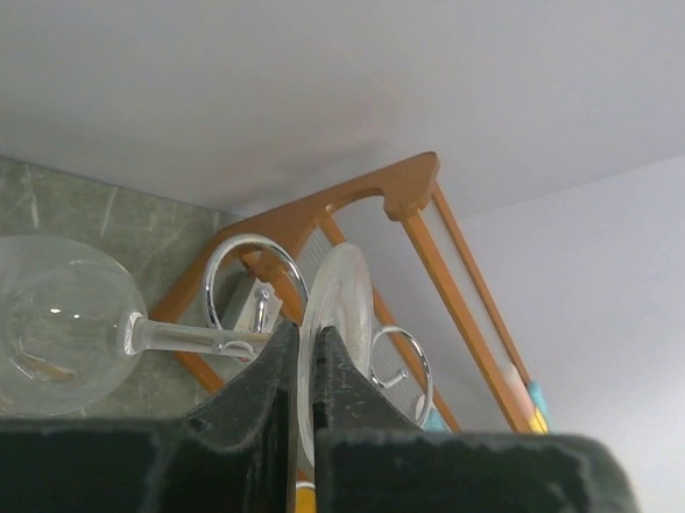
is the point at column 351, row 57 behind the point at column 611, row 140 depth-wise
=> no
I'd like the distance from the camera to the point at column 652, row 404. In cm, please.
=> 69.8 cm
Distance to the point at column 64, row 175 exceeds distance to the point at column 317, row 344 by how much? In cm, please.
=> 37.1 cm
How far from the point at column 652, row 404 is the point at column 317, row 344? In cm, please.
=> 75.0 cm
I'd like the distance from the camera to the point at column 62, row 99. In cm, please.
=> 39.4 cm
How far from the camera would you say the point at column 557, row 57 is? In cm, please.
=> 45.2 cm
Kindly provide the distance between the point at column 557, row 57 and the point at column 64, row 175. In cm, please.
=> 47.6 cm
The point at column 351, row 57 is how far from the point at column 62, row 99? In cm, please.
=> 23.2 cm
